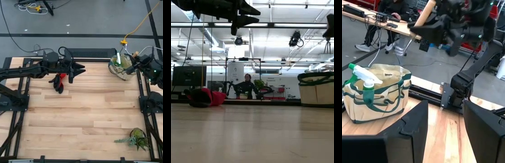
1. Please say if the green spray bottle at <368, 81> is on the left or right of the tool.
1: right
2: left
2
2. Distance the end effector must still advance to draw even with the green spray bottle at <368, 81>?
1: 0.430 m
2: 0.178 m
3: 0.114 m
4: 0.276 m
4
